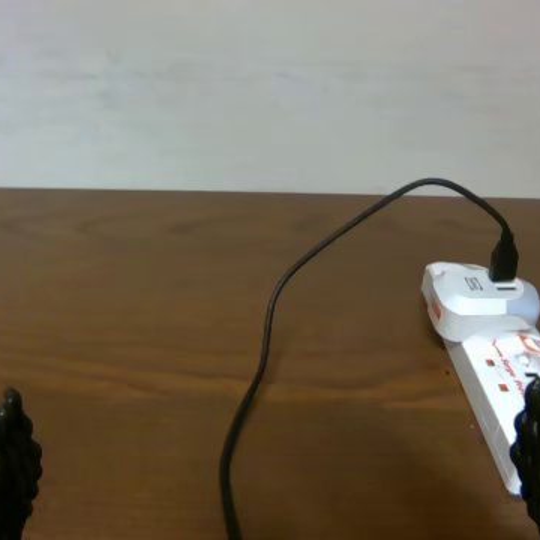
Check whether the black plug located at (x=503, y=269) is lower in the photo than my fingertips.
No.
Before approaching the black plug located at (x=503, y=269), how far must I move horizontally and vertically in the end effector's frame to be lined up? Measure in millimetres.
Right: 161 millimetres, then down: 68 millimetres.
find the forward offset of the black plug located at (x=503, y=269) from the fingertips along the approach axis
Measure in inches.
9.2 inches.
